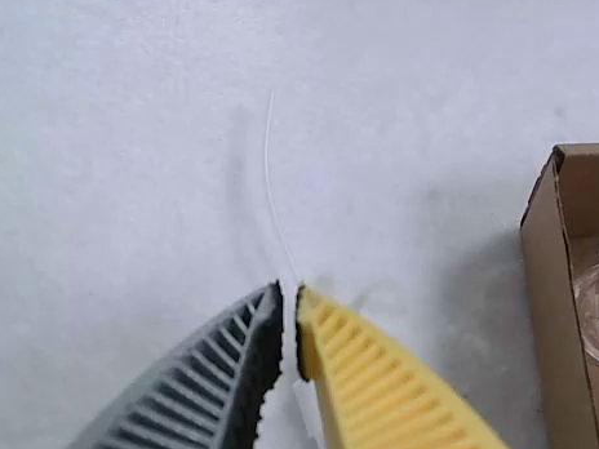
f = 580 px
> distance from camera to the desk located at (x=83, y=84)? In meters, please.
The desk located at (x=83, y=84) sits about 0.250m away.
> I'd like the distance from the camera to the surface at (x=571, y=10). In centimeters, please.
25.1cm, roughly.
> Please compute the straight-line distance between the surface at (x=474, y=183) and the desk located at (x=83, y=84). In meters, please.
0.166m
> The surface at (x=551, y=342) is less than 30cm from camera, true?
Yep.
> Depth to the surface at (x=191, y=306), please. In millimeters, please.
Close to 202mm.
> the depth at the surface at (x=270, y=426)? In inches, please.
Roughly 7.3in from the viewpoint.
